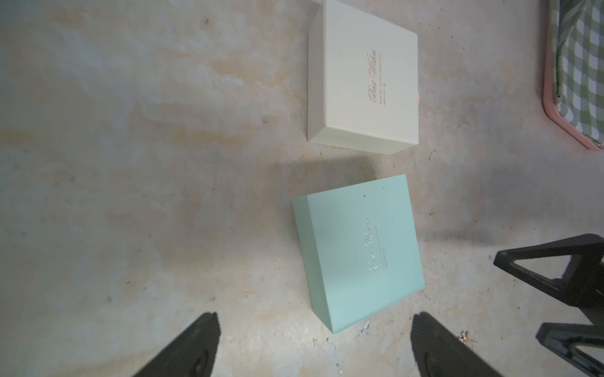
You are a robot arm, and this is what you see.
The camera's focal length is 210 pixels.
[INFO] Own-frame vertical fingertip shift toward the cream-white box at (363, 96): up
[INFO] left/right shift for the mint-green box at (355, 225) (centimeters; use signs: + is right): +3.4
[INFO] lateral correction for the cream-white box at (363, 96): right
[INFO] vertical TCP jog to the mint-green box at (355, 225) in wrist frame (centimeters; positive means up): +0.2
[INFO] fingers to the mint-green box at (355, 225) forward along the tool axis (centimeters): 6.8
